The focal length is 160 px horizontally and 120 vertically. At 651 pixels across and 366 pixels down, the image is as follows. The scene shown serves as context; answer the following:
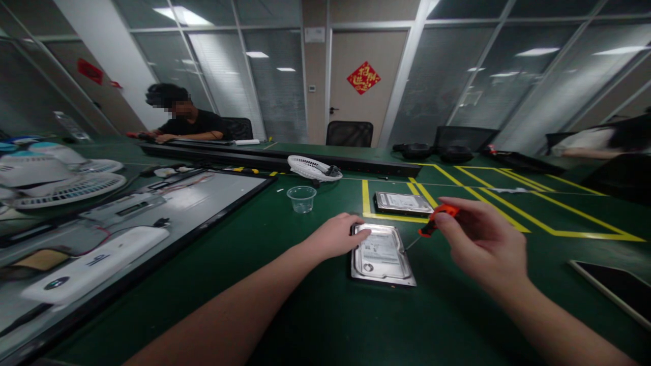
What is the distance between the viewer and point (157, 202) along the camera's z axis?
44.1cm

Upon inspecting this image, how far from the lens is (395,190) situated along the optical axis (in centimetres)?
56.6

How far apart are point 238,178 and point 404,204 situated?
567 mm

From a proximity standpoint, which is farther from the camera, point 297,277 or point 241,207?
point 241,207

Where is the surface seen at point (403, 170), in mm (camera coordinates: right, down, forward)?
(317, -83, 659)

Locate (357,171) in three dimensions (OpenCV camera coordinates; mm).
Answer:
(133, -81, 701)

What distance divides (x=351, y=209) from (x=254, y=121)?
3.102m

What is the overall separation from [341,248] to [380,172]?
19.84 inches

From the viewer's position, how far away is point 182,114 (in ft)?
4.276

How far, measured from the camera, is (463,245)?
7.28 inches

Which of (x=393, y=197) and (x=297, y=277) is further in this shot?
(x=393, y=197)

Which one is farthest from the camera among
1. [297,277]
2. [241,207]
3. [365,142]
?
[365,142]

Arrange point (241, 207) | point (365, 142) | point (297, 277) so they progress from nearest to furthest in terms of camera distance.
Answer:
point (297, 277) → point (241, 207) → point (365, 142)

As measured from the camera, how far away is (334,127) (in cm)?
160.9

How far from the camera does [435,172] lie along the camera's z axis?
0.727m

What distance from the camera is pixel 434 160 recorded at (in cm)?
86.3

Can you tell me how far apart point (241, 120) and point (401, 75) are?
2047 mm

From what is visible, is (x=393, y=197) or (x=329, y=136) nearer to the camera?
(x=393, y=197)

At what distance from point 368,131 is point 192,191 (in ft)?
4.873

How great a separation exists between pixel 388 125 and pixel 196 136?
8.066ft

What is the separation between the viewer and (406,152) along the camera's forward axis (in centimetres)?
86.7

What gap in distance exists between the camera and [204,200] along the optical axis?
45.7cm

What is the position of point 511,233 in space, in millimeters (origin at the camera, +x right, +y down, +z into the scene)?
(199, 69, 173)
